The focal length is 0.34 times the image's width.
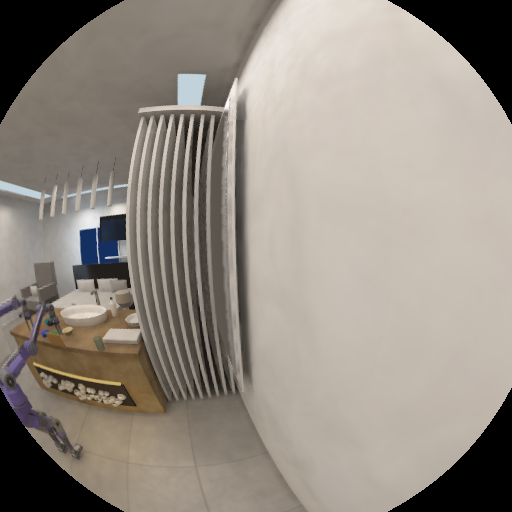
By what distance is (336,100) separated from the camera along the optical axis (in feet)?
0.765

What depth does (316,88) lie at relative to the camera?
0.886 ft

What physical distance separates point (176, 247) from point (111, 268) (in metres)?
3.321

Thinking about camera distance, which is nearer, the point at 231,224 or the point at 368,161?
the point at 368,161

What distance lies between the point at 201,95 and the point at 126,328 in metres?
2.505

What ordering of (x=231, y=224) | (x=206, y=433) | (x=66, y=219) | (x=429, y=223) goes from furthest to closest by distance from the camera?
(x=66, y=219), (x=206, y=433), (x=231, y=224), (x=429, y=223)

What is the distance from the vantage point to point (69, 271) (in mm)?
3099

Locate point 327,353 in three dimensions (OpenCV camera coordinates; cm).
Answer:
(16.7, 22.7, 33.6)

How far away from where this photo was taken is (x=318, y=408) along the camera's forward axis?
0.337m

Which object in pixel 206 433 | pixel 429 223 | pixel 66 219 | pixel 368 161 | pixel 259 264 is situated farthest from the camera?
pixel 66 219

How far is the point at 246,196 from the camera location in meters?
0.833

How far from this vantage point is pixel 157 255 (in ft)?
4.216

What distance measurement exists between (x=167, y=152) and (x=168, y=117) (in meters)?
0.413

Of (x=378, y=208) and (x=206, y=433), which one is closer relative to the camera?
(x=378, y=208)

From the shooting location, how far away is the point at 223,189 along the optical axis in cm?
94.8

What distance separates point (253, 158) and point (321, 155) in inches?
18.73

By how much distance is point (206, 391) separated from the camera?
146.5cm

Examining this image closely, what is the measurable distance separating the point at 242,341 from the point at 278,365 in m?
0.579

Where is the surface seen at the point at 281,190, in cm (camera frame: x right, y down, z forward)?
(7.9, -20.2, 50.5)

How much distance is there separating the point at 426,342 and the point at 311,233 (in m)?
0.326

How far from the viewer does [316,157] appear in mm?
337

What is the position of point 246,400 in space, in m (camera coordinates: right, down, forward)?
(-0.088, 1.337, 1.213)

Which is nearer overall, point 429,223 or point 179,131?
point 429,223
